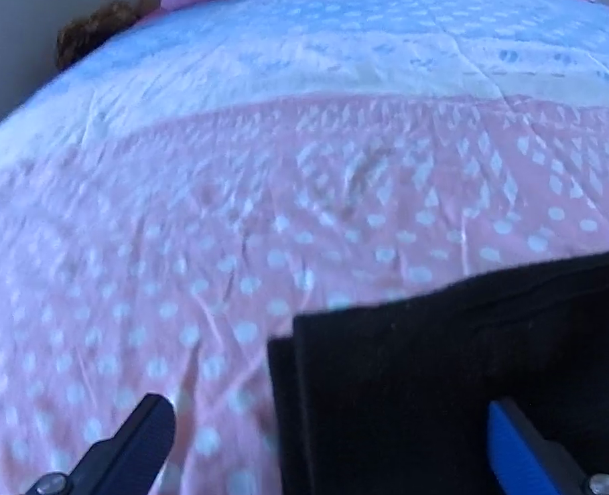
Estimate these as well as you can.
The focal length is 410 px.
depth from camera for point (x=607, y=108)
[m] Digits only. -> 0.267
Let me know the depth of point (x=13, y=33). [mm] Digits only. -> 1189
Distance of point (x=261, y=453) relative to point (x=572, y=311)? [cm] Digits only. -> 11.7
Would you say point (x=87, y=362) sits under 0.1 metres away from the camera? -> No
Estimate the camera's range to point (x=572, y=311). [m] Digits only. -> 0.123
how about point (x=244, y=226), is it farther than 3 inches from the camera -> Yes
